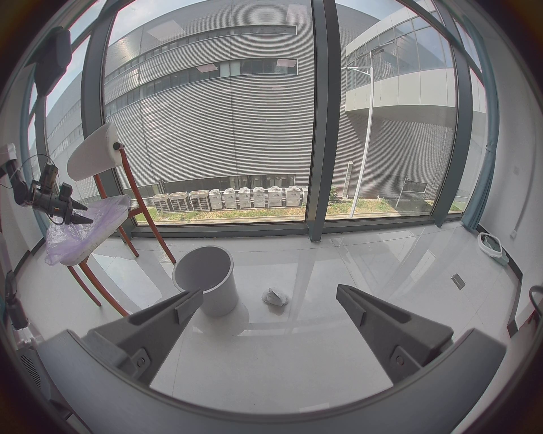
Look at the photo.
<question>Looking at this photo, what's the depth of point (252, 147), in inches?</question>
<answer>About 30.2in.</answer>
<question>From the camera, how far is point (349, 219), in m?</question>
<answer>About 1.015m.</answer>
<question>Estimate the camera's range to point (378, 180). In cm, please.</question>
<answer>About 86.7cm.</answer>
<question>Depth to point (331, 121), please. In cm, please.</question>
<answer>About 55.4cm.</answer>
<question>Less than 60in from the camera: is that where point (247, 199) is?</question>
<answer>Yep.</answer>
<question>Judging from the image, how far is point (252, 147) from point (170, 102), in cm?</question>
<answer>About 54.6cm.</answer>
